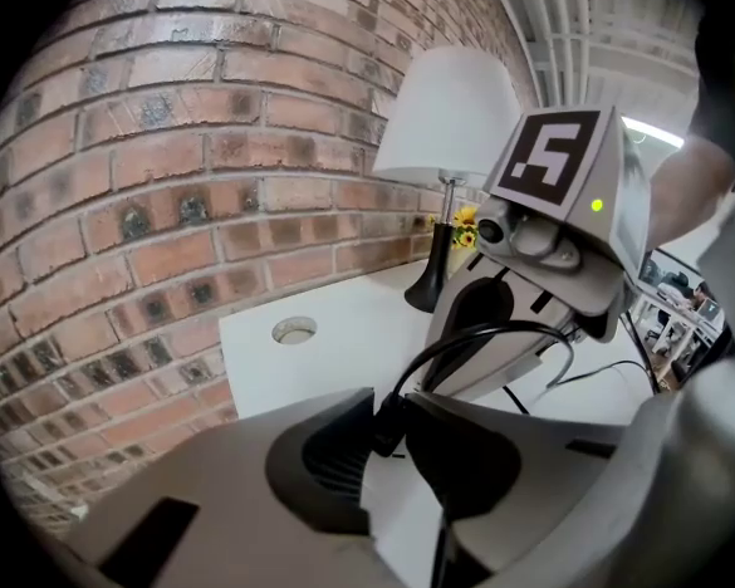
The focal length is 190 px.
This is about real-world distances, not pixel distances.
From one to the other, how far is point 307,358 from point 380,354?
80 millimetres

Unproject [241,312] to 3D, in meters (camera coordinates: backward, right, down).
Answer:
(-0.263, -0.191, 0.027)

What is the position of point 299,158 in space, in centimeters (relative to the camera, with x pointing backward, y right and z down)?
(-23.5, -10.0, -19.4)

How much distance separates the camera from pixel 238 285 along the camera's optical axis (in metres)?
0.252

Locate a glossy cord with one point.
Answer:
(470, 338)

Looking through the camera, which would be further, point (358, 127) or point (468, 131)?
point (358, 127)

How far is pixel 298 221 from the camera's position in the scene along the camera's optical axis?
278 millimetres

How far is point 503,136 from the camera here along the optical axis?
0.128 metres

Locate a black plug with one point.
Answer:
[383, 430]

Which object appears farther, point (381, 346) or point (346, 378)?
point (381, 346)

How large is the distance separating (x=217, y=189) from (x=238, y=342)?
0.191m

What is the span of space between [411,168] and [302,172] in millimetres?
171

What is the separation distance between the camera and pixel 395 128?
0.561 feet

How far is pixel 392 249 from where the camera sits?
444 millimetres

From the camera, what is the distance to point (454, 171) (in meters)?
0.145

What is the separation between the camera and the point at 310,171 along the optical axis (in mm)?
254

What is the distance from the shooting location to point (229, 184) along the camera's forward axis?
7.61 inches

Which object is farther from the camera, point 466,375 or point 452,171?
point 452,171

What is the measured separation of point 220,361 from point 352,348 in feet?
0.778
